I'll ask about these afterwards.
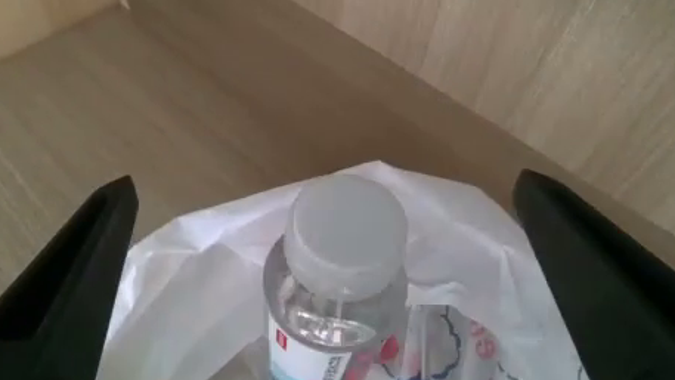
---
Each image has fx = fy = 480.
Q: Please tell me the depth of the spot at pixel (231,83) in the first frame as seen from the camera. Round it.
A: The camera is 46 cm from the spot at pixel (231,83) in the first frame.
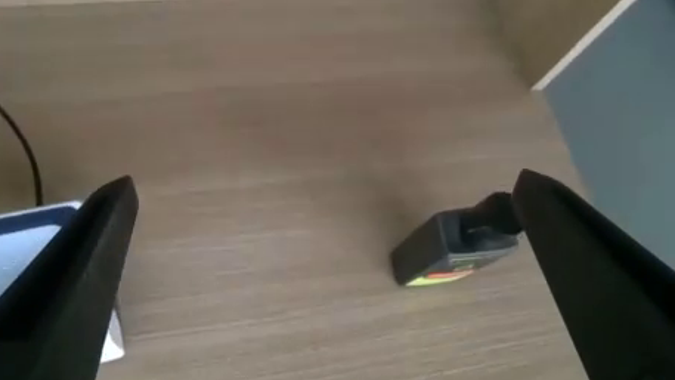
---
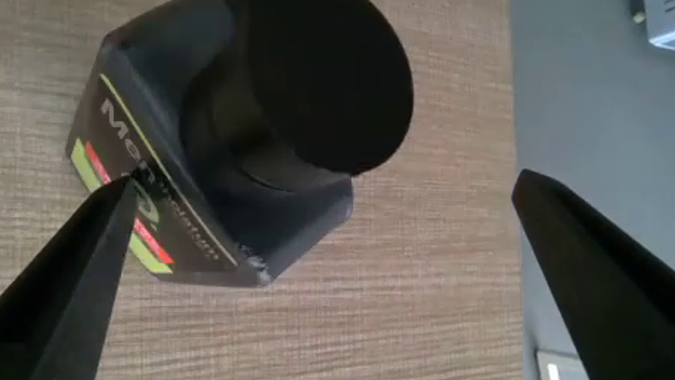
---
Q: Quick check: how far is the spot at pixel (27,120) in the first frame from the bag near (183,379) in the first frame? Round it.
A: Just about 30 cm.
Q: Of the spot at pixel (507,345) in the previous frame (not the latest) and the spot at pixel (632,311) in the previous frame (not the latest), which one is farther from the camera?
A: The farther one is the spot at pixel (507,345) in the previous frame (not the latest).
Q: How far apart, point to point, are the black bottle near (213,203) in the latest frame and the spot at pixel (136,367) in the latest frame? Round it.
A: Just about 11 cm.
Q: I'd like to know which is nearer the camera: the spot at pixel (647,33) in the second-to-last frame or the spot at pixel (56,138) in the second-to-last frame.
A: The spot at pixel (56,138) in the second-to-last frame is nearer the lens.
